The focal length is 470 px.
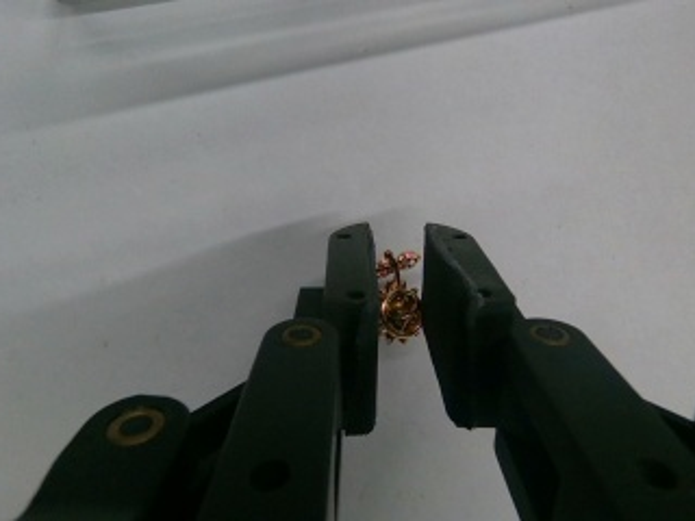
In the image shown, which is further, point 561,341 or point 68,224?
point 68,224

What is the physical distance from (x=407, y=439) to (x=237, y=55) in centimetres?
10.6

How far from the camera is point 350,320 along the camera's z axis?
0.079m

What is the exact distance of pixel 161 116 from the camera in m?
0.114

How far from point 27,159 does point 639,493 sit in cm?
12.5

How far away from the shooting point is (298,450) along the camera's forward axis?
2.11 inches

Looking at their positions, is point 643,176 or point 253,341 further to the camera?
point 643,176

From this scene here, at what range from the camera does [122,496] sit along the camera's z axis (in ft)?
0.164

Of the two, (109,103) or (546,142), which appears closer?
(109,103)

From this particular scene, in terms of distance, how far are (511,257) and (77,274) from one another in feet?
0.360

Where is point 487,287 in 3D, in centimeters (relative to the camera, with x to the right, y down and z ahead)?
(2.4, 0.5, 8.0)

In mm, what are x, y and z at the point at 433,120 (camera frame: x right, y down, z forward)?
(24, -39, 131)

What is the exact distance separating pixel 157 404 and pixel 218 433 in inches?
0.41

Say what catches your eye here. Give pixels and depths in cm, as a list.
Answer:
- tiny gold ornament [398, 296]: 10.5 cm

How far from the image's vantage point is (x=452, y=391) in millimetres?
86

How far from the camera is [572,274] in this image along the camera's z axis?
13.6cm

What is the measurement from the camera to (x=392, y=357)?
0.356ft

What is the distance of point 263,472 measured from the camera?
5.2 centimetres
